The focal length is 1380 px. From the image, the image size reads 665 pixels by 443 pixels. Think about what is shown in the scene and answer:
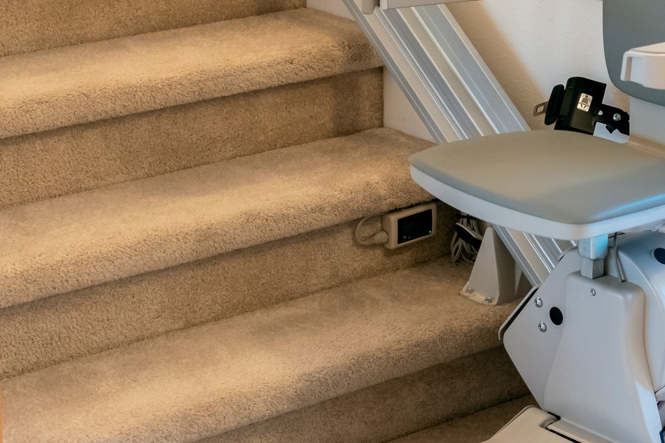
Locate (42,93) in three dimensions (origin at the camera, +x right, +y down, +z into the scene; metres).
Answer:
(-0.51, -0.23, 2.46)

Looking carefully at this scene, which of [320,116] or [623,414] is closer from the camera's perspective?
[623,414]

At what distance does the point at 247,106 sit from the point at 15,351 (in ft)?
2.30

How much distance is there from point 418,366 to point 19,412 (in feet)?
2.24

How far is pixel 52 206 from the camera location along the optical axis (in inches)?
98.5

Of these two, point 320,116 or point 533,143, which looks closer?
point 533,143

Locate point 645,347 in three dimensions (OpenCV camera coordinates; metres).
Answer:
(0.48, 0.19, 2.10)

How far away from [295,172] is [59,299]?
55 centimetres

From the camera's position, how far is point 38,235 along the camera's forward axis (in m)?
2.36

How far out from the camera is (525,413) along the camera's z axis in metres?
2.33

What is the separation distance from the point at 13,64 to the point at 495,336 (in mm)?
1041

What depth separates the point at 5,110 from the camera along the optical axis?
2.41 metres

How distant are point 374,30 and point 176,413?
930mm

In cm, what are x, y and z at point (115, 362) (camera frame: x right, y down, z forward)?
(-37, 24, 237)

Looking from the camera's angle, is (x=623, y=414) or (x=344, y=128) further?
(x=344, y=128)

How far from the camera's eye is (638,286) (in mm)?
2095

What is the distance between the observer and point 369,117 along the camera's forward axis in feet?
9.53

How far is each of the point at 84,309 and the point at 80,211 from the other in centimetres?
20

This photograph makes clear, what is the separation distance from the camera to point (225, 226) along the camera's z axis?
2426 mm

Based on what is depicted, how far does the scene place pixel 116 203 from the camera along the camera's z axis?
2.51 m

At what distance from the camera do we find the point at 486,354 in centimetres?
258
